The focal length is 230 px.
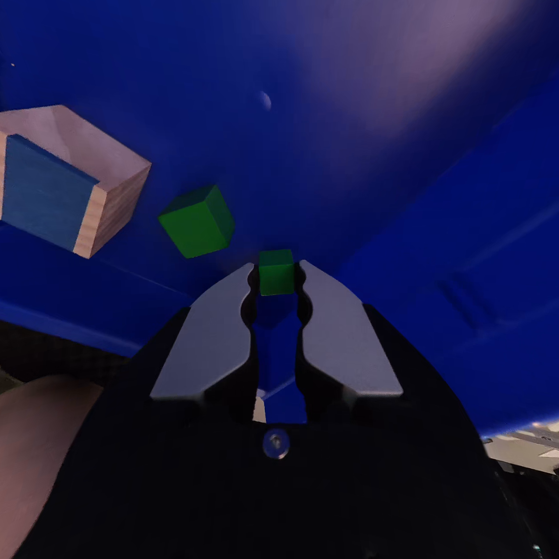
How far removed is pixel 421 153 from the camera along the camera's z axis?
0.367 feet

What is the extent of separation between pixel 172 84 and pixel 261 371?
0.565ft

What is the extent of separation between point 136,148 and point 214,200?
0.142 feet

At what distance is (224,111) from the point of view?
0.10 meters

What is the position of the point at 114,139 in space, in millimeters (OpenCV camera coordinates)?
(-76, -64, 108)

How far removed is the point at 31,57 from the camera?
3.57 inches

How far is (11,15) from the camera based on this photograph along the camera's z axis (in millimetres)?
84

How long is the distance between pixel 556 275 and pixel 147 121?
16.3cm

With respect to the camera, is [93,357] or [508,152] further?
[93,357]

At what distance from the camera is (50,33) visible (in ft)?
0.28

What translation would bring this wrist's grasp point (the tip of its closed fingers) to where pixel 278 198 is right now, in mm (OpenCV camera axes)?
(1, -37, -19)

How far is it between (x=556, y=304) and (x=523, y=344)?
15 mm

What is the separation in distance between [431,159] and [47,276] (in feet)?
0.70

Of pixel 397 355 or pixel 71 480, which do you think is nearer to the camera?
pixel 71 480

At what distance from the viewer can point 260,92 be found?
9.7 centimetres

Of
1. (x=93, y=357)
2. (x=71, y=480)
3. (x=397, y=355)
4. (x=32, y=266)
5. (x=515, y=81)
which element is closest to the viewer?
(x=71, y=480)

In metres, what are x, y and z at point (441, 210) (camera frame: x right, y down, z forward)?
(0.078, -0.033, 0.112)

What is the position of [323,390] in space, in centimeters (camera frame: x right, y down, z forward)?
(1.3, 3.3, 6.9)

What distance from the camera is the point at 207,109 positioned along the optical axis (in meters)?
0.10

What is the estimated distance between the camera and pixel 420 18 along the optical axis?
84mm

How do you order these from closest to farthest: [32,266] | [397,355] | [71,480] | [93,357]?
[71,480] → [397,355] → [32,266] → [93,357]

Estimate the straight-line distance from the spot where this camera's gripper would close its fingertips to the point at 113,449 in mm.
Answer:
109

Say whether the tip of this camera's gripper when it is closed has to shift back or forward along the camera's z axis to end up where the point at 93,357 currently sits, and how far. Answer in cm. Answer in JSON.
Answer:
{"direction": "forward", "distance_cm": 5.7}

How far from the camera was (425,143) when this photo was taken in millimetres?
109

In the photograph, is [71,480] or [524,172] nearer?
[71,480]

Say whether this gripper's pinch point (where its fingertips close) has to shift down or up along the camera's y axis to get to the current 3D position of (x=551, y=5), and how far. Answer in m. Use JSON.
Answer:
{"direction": "up", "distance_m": 0.089}

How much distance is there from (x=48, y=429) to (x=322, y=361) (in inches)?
9.45
